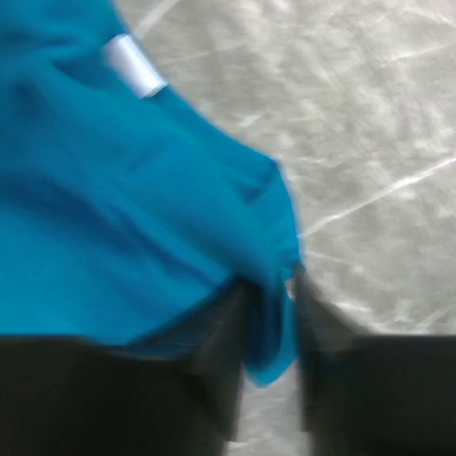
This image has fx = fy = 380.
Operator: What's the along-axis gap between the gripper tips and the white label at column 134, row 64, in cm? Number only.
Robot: 7.8
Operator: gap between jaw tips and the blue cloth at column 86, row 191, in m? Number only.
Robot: 0.089
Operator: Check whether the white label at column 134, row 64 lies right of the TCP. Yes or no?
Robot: no
